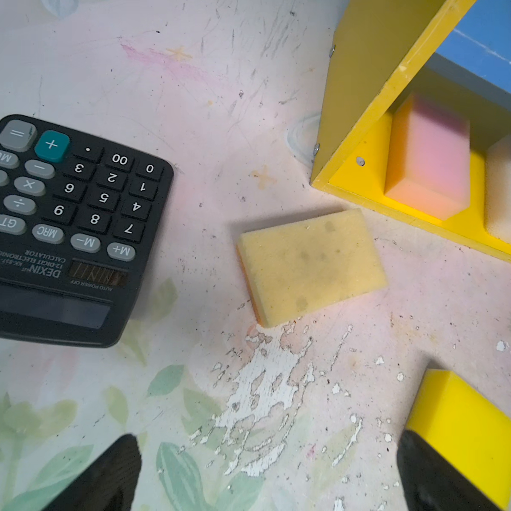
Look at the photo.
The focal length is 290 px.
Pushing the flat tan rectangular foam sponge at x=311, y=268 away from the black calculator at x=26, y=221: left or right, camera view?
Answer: Right
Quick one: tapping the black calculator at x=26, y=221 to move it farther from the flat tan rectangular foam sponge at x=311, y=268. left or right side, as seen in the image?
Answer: Right
